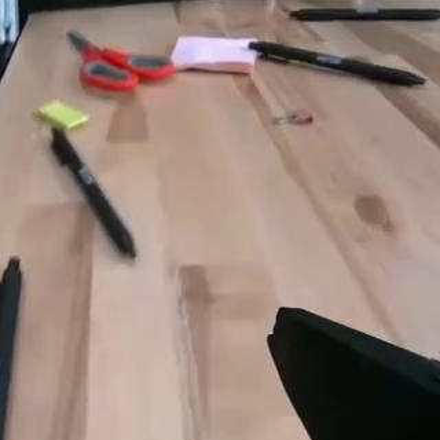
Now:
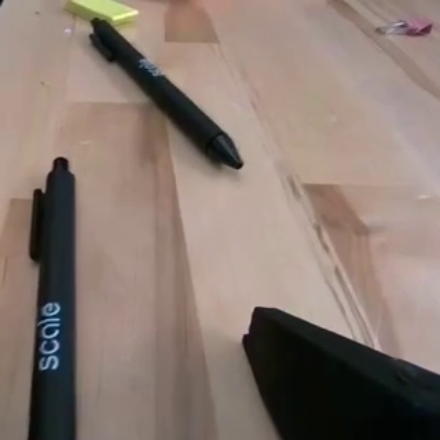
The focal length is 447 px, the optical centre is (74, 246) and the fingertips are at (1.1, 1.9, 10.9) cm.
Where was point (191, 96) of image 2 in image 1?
[113, 201]
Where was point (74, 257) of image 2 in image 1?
[15, 329]
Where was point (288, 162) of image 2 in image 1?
[173, 248]
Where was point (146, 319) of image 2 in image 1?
[55, 370]
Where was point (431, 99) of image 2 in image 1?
[295, 187]
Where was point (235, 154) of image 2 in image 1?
[132, 249]
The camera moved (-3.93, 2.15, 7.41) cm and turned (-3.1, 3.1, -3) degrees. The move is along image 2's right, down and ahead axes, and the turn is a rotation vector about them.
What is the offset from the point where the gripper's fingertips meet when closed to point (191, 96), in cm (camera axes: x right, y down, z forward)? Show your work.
Match in image 1: (113, 201)
Lens distortion: small
With the camera's turn undone = (113, 201) rotated by (3.1, -3.1, 3) degrees = (92, 178)
Shift in x = 92 - 191 = -99 px
Pixels from centre = 92 - 74 = 18 px
Depth = (focal length * move right - pixels from centre * move ahead) / shift = (447 * (-3.93) - 18 * 7.41) / (-99) = (-1756.71 - 133.38) / (-99) = -1890.09 / (-99) = 19.1 cm
Right of the camera = (x - centre x) * depth / focal length = (191 - 74) * 19.1 / 447 = 5.0 cm
Down from the camera = (y - centre y) * depth / focal length = (96 - 246) * 19.1 / 447 = -6.4 cm
Offset = (right, down, depth) - fingertips = (5.0, -6.4, 19.1) - (1.1, 1.9, 10.9) = (3.9, -8.3, 8.2) cm
Between the fingers? no
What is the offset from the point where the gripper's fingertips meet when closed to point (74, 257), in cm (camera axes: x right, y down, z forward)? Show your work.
Match in image 1: (15, 329)
Lens distortion: small
With the camera's turn undone = (15, 329) rotated by (3.1, -3.1, 3) degrees = (-13, 301)
Shift in x = -13 - 74 = -87 px
Pixels from centre = -13 - 74 = -87 px
Depth = (focal length * move right - pixels from centre * move ahead) / shift = (447 * (-3.93) - (-87) * 7.41) / (-87) = (-1756.71 - (-644.67)) / (-87) = -1112.04 / (-87) = 12.8 cm
Right of the camera = (x - centre x) * depth / focal length = (74 - 74) * 12.8 / 447 = 0.0 cm
Down from the camera = (y - centre y) * depth / focal length = (257 - 246) * 12.8 / 447 = 0.3 cm
Offset = (right, down, depth) - fingertips = (0.0, 0.3, 12.8) - (1.1, 1.9, 10.9) = (-1.1, -1.6, 1.9) cm
Between the fingers? no
